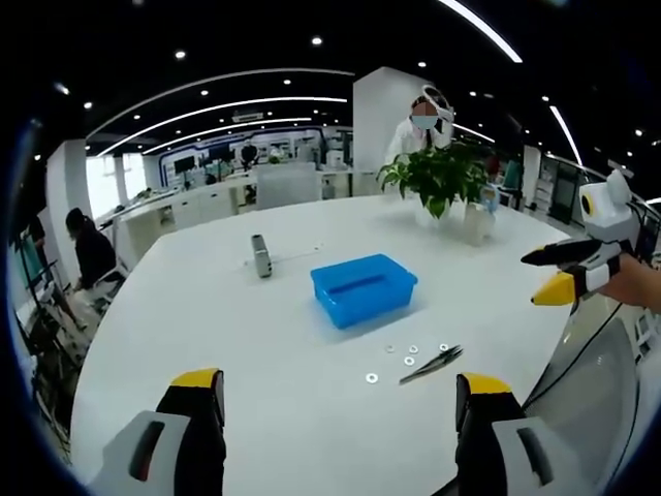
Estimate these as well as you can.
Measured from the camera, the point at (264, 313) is 38.2 cm away.
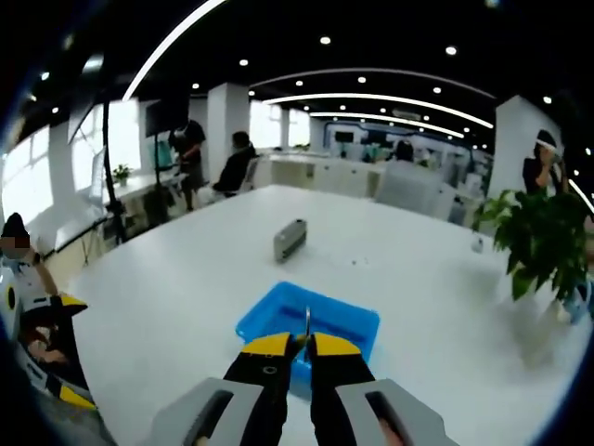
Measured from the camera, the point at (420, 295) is 34.9 cm away.
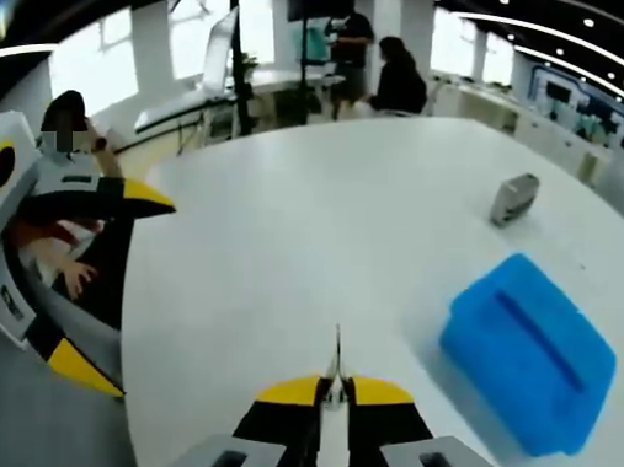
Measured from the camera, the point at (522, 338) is 17.9 cm away.
